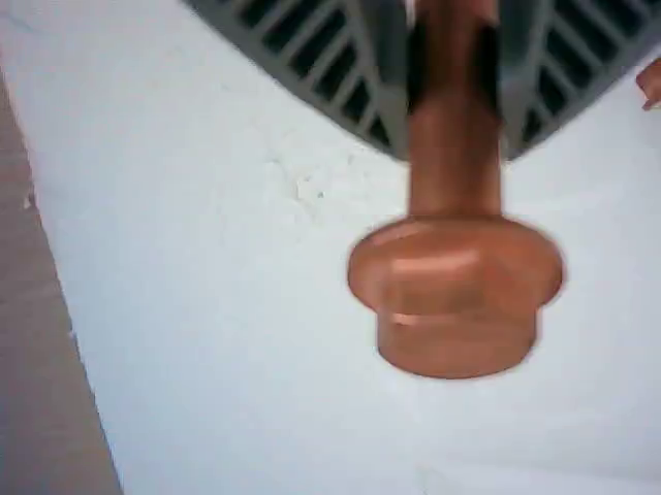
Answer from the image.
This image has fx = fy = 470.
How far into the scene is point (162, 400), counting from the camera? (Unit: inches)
10.3 inches.
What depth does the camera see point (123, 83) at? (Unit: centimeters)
27.4 centimeters.
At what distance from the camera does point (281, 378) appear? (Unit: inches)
11.3 inches.
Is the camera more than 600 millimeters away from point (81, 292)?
No.
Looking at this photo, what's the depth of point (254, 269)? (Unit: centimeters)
29.3 centimeters.
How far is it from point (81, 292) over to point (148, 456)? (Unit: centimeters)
9.7 centimeters.
